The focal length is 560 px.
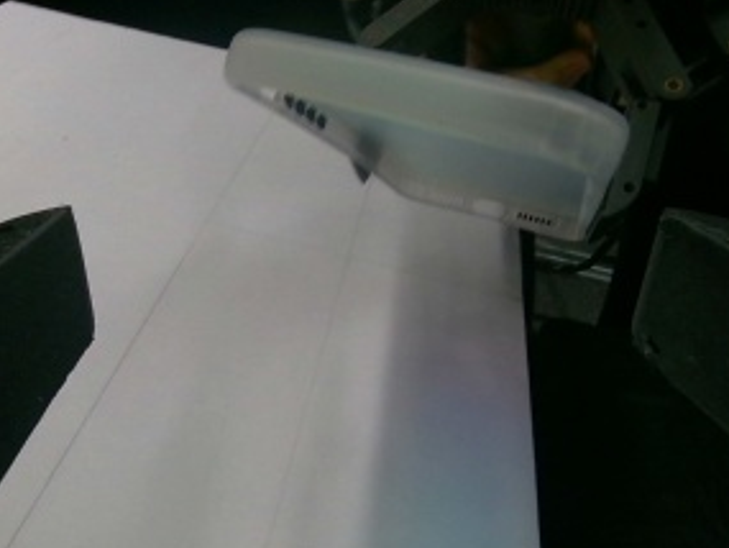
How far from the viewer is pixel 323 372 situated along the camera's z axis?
0.914 ft

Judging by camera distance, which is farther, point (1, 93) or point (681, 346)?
point (1, 93)

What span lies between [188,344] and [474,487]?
15.2 cm

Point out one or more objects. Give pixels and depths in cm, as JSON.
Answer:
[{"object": "case", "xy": [425, 121], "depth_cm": 10.2}]

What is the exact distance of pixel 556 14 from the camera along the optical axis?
0.674 feet

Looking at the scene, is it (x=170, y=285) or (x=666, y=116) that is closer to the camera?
(x=666, y=116)

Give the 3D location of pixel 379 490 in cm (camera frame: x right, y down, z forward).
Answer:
(0.6, 9.3, 24.0)

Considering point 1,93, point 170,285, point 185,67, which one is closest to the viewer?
point 170,285

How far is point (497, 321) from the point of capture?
1.077 ft

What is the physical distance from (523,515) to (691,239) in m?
0.20

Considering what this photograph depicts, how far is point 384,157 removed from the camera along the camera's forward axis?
174mm

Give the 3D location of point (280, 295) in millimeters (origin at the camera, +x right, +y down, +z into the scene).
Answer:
(-48, 12, 311)

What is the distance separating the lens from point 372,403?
27.1 cm

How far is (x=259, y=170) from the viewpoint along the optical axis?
394 millimetres

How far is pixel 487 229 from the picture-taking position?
0.39 m

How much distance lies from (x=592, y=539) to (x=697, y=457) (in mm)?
85

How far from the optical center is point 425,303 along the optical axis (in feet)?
1.08

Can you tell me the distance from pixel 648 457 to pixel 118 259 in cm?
30.1
